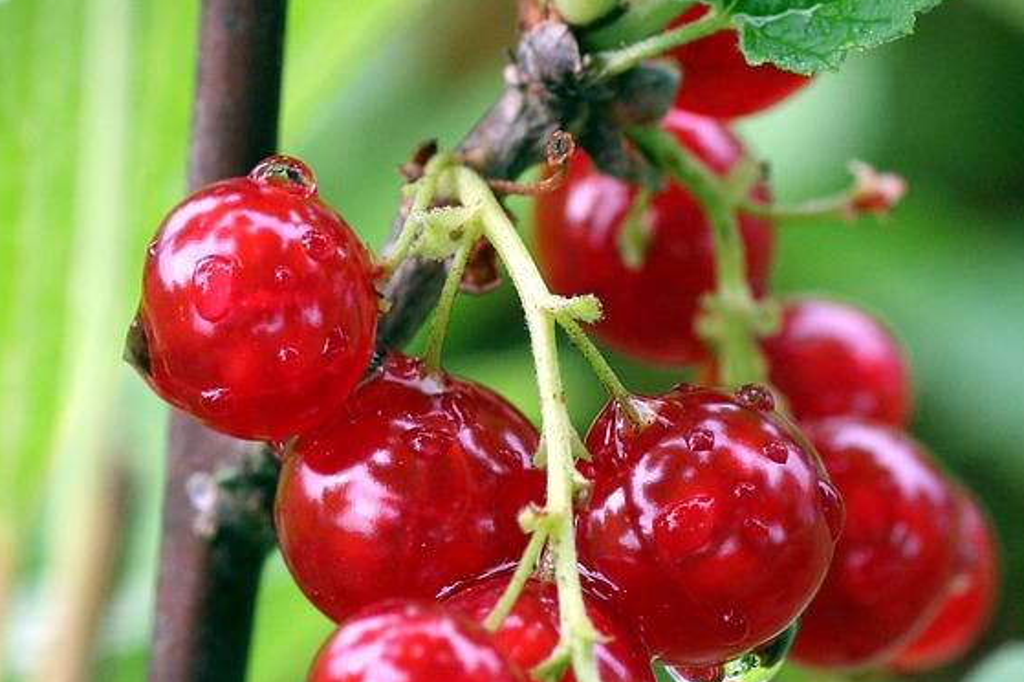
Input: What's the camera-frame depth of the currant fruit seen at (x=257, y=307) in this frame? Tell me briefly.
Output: 11.9 centimetres.
